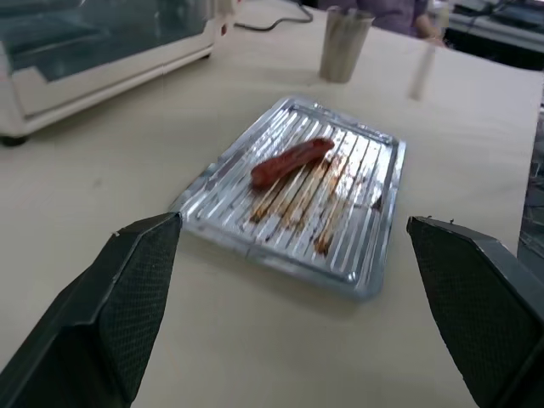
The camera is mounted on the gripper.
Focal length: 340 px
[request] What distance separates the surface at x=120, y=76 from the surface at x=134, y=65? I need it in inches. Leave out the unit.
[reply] 1
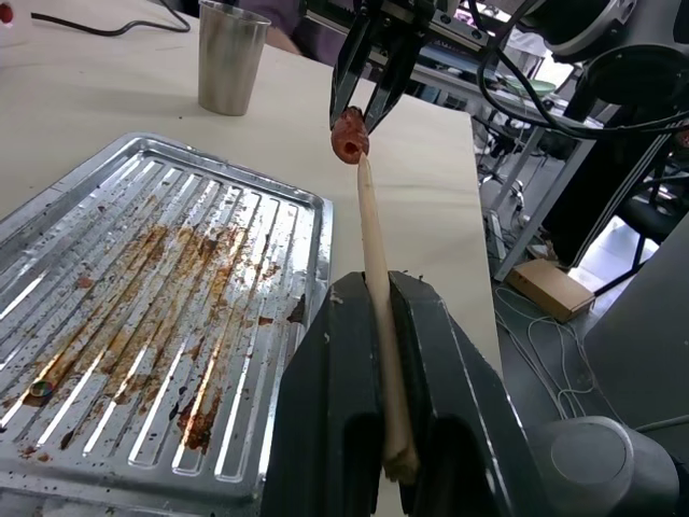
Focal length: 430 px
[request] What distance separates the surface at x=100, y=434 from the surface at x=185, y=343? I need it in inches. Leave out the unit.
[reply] 2
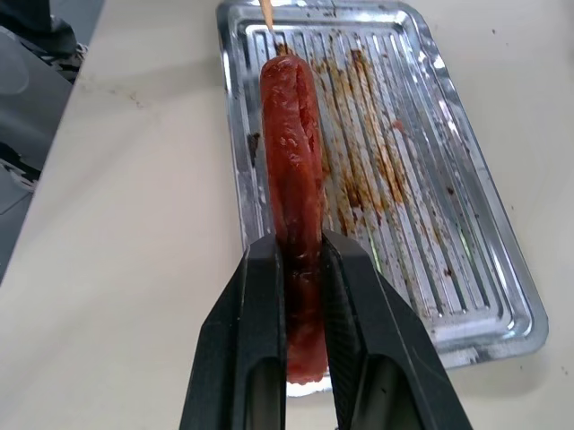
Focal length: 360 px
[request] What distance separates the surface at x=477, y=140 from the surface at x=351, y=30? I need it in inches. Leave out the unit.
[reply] 4
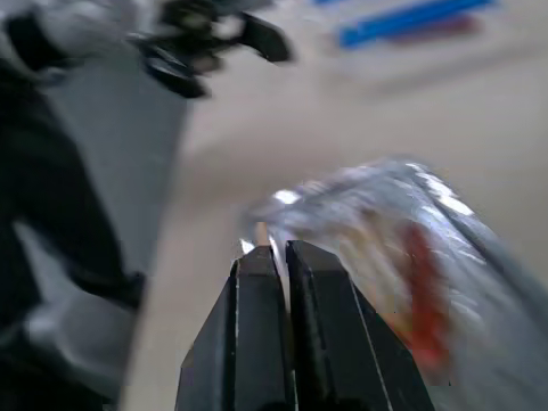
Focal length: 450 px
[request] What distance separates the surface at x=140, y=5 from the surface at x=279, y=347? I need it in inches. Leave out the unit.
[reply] 15
